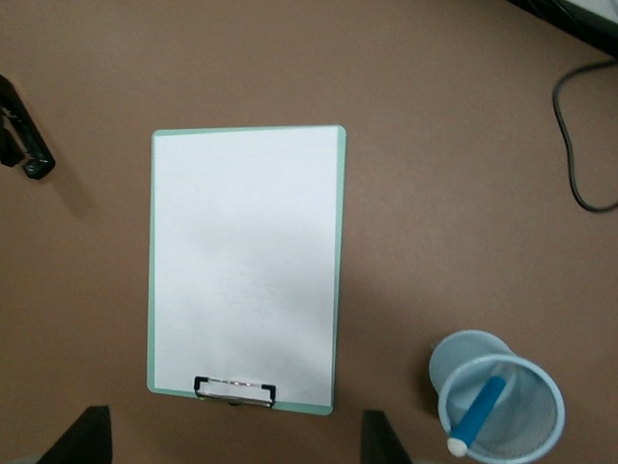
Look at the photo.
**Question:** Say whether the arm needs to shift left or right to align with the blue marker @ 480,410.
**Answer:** right

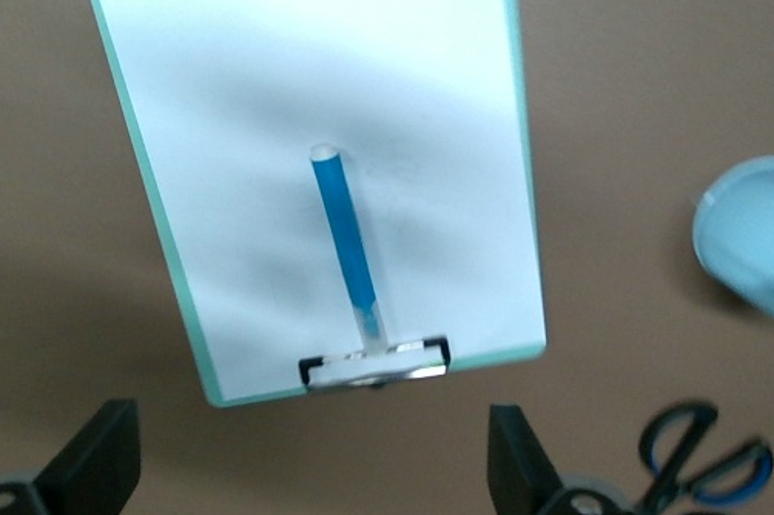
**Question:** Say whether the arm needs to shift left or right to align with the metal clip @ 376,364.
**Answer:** right

